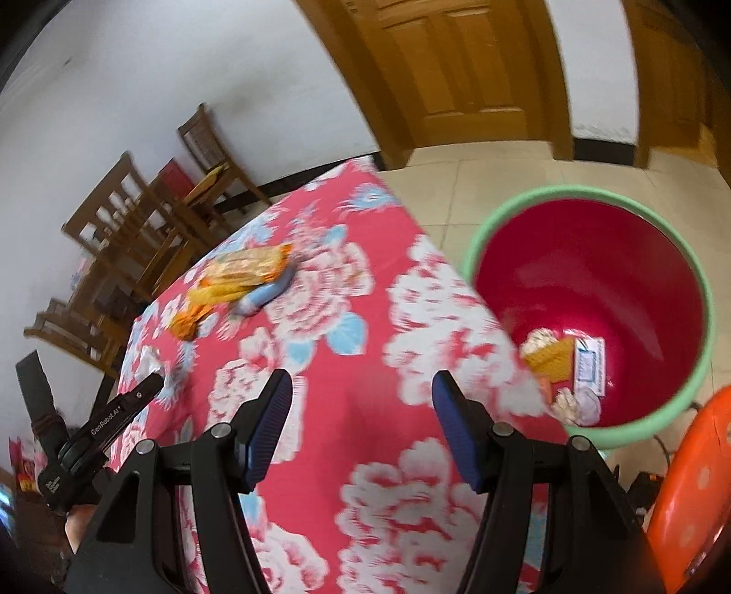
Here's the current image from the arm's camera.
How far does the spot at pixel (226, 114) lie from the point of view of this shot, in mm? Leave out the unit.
1335
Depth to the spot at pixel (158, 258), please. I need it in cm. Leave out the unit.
96.8
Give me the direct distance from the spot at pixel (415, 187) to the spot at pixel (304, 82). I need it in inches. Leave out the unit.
31.6
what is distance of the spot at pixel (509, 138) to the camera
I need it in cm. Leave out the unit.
114.1
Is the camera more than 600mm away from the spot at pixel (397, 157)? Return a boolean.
true
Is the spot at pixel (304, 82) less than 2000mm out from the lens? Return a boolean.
true
